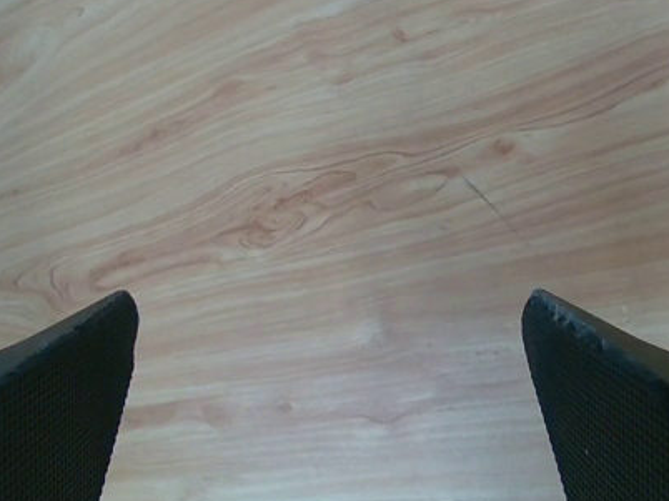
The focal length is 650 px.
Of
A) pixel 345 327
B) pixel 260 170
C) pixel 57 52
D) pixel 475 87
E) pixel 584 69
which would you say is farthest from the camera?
pixel 57 52

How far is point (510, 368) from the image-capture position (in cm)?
30.3

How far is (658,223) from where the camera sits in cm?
27.4

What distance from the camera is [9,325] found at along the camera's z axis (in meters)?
0.479

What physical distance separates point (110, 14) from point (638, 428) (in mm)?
442

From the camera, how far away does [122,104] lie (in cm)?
43.2

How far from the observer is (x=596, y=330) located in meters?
0.119

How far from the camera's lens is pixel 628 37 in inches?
11.11

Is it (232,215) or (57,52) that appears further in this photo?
(57,52)

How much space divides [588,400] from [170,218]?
33.0cm

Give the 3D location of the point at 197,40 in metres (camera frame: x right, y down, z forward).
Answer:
(-0.087, -0.133, 0.402)

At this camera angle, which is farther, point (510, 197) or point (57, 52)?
point (57, 52)

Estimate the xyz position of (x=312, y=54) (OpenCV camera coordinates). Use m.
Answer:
(-0.013, -0.111, 0.361)

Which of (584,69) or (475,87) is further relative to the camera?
(475,87)

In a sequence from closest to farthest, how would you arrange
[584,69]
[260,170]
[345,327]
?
[584,69] < [345,327] < [260,170]

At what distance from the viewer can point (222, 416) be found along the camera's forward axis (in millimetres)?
381

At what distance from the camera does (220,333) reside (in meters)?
0.384

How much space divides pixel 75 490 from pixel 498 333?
22.6cm

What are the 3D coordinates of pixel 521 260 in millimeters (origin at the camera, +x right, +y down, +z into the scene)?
(88, 5, 302)

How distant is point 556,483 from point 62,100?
40.3 cm

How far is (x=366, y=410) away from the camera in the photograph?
1.105 ft
